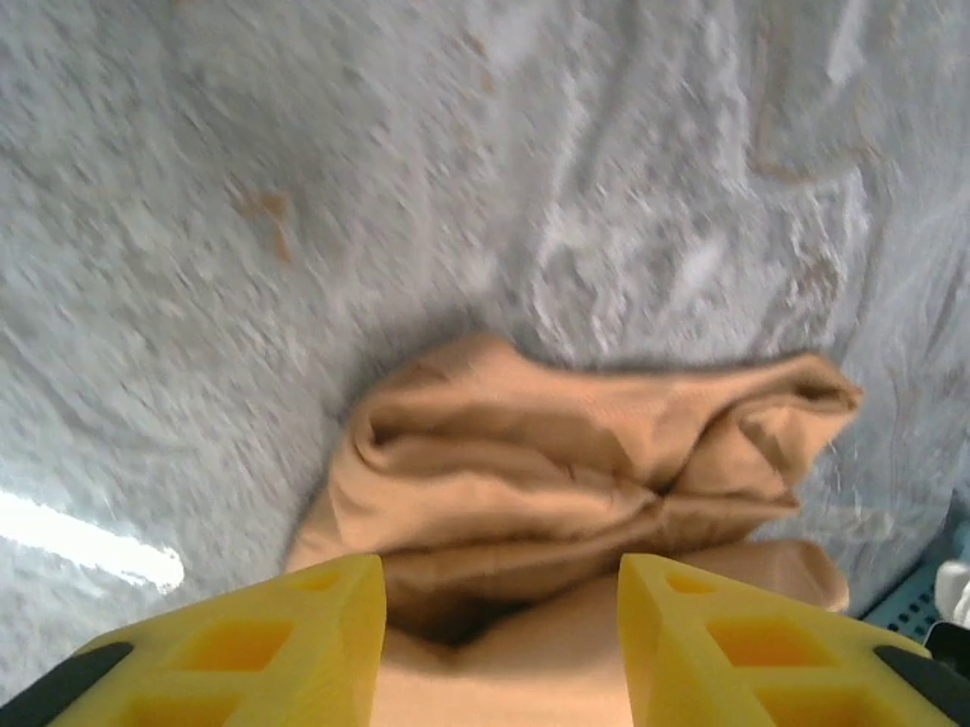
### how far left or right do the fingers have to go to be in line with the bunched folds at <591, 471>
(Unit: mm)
Right: 28 millimeters

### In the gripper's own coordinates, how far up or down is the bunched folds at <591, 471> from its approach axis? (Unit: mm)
Down: 36 millimeters

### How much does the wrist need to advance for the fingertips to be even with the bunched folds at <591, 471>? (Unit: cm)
8.2 centimeters

